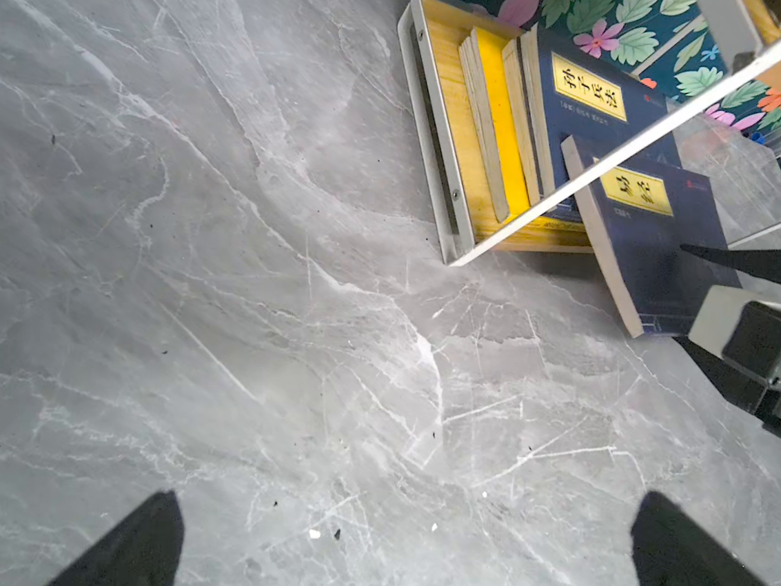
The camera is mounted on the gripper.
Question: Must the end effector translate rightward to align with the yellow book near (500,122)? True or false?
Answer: true

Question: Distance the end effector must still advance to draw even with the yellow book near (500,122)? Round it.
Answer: 27 cm

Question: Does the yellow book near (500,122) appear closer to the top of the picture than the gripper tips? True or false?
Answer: true

